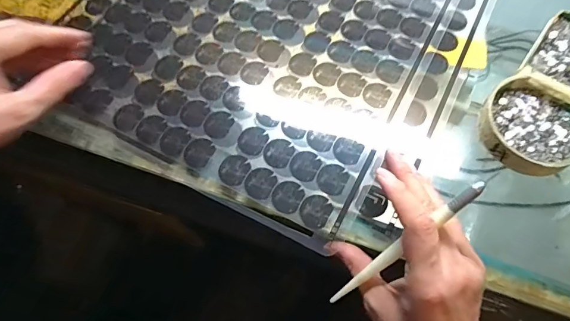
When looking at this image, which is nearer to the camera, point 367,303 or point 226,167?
point 367,303

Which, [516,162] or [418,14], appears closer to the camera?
[516,162]

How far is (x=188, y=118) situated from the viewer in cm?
34.3

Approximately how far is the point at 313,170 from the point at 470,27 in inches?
8.50

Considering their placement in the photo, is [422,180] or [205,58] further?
[205,58]

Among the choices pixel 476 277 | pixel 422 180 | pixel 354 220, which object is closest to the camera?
pixel 476 277

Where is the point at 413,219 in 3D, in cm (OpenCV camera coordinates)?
(7.8, 3.6, 23.1)

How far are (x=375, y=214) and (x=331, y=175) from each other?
46mm

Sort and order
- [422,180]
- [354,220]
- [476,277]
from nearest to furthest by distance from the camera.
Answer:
[476,277] → [422,180] → [354,220]

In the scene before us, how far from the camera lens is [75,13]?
1.315 feet

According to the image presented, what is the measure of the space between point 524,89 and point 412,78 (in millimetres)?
97

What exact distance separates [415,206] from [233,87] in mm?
196

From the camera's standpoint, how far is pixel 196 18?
38.8 centimetres

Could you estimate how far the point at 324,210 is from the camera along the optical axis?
0.30 m

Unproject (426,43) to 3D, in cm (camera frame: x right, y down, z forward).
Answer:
(13.5, -11.1, 35.7)

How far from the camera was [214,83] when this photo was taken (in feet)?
1.16

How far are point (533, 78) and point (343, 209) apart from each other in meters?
0.20

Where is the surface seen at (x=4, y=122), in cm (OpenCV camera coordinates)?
(-19.2, -2.6, 28.0)

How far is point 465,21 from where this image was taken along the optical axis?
1.204 feet

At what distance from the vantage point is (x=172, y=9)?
394 millimetres

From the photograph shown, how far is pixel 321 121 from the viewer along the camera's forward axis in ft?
1.08

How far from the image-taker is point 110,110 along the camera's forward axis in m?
0.35

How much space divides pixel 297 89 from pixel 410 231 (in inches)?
6.61
